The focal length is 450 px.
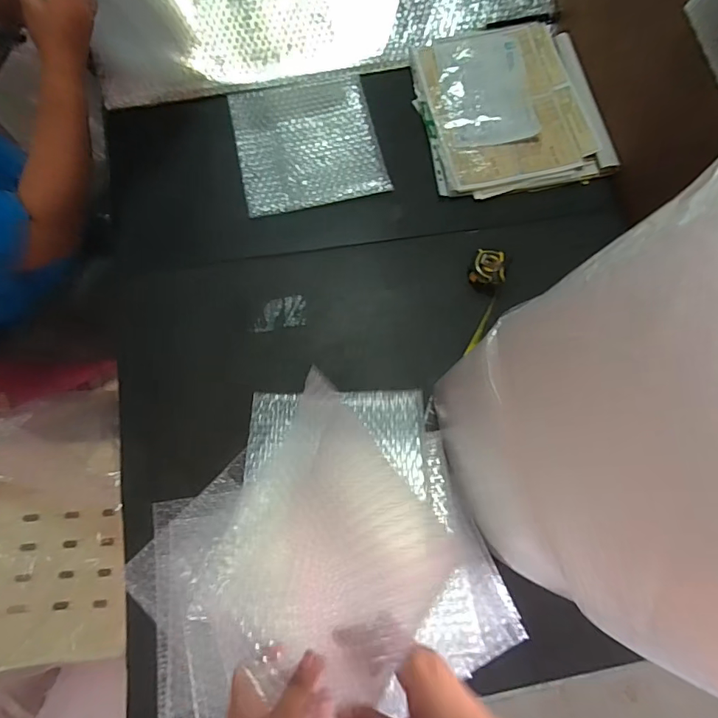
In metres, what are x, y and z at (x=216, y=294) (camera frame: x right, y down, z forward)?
(-0.218, -0.099, 0.691)

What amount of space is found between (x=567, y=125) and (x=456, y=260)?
1.011 feet

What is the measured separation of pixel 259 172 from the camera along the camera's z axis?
28.80 inches

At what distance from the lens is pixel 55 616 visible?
2.676 ft

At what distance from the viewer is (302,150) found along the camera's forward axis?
0.747 meters

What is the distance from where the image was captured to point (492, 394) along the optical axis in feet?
1.363

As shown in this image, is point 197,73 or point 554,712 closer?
point 197,73

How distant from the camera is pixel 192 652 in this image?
52.1 centimetres

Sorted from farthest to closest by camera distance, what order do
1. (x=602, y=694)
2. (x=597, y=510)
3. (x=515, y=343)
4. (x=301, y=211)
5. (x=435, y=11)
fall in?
(x=602, y=694)
(x=435, y=11)
(x=301, y=211)
(x=515, y=343)
(x=597, y=510)

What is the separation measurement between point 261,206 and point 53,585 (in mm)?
776

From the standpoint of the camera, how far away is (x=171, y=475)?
0.627 metres

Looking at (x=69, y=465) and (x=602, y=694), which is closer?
(x=69, y=465)

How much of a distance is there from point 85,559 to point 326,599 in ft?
2.198

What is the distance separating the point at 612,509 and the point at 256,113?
0.780 meters

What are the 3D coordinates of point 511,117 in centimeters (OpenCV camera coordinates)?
(25.3, -40.1, 75.3)

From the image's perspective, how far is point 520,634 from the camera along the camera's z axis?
54.0 cm

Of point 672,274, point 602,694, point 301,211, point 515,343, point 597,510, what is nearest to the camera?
point 672,274

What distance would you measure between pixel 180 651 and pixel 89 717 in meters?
0.820

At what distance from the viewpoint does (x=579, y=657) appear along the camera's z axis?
51.6cm

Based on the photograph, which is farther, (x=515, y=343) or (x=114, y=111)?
(x=114, y=111)

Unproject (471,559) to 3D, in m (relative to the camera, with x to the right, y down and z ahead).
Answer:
(0.139, 0.248, 0.566)

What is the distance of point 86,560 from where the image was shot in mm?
832

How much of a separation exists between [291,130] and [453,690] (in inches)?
30.68
